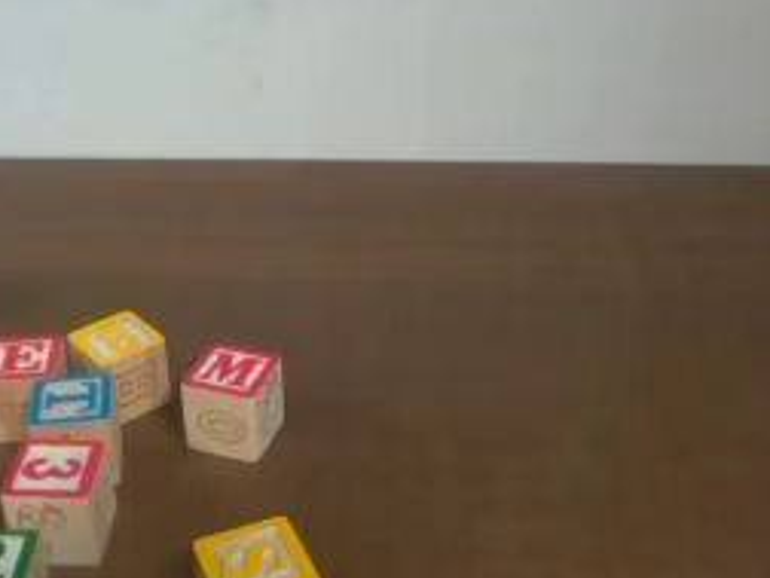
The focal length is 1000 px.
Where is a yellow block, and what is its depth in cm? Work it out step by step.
Position in the image: (258, 567)
Endpoints: (209, 577), (303, 550)
Size in the image = √((303 - 209)² + (577 - 550)²) = 98 px
True size ≈ 2.9 cm
Distance from the camera = focal length · true size / size in the image = 1000 · 2.9 / 98 = 29.6 cm
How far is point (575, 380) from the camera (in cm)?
41.6
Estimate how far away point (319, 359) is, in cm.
43.8
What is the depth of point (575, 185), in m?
0.583
